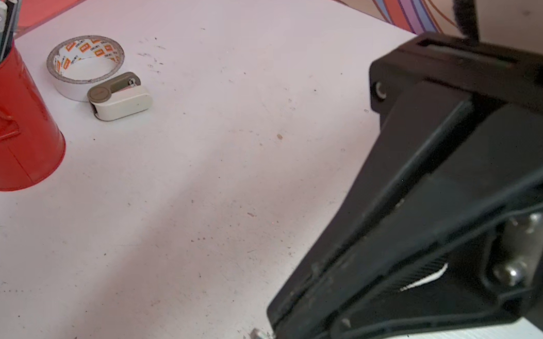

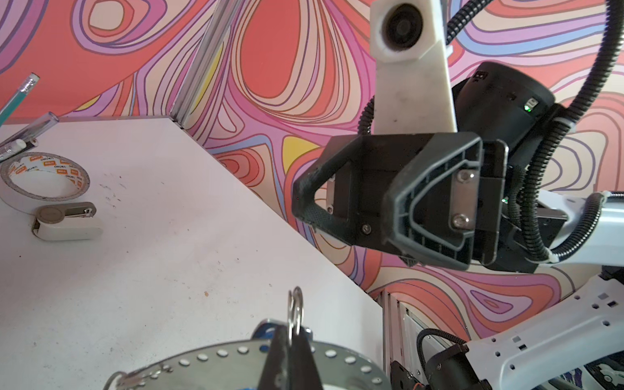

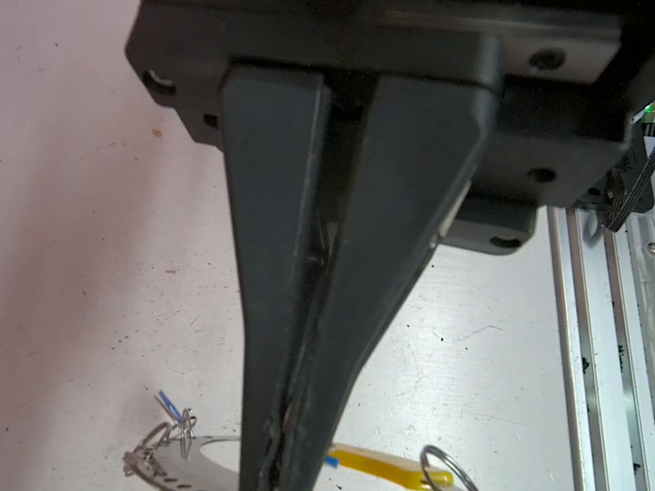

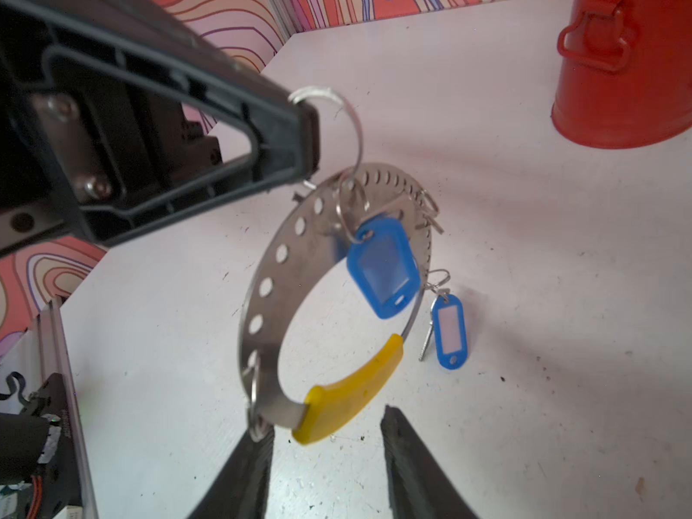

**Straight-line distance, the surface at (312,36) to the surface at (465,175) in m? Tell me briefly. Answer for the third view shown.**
As the crow flies, the surface at (312,36) to the surface at (465,175) is 0.036 m.

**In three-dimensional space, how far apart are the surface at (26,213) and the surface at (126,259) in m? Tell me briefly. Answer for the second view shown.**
The distance of the surface at (26,213) from the surface at (126,259) is about 0.122 m.

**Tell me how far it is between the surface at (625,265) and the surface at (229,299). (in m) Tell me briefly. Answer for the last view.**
The estimated distance from the surface at (229,299) to the surface at (625,265) is 0.338 m.

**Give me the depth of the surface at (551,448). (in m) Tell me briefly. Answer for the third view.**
Measured from the camera, the surface at (551,448) is 0.322 m away.

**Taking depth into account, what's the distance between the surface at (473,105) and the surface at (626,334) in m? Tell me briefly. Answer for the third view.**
The estimated distance from the surface at (626,334) to the surface at (473,105) is 0.363 m.

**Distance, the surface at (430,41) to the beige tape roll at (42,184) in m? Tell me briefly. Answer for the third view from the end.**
The surface at (430,41) and the beige tape roll at (42,184) are 0.474 m apart.

